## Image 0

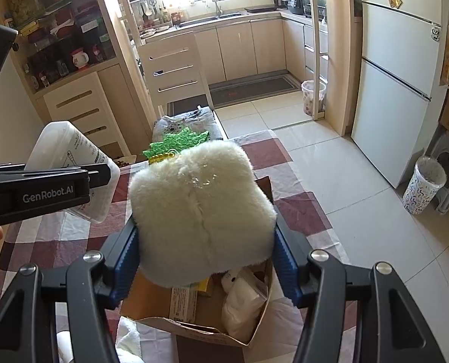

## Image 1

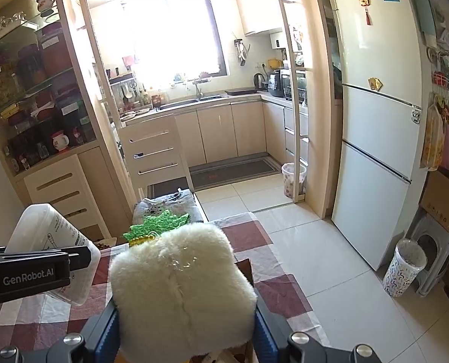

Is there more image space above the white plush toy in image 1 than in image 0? yes
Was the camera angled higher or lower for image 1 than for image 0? higher
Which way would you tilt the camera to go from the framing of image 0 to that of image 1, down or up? up
